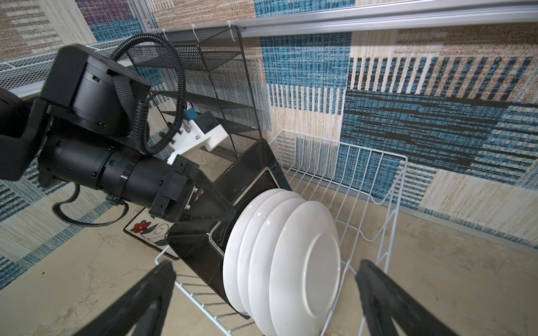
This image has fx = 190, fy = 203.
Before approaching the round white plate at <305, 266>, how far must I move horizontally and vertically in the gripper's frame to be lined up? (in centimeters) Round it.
5cm to the right, 14cm down
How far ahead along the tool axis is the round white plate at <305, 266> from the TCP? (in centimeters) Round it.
11cm
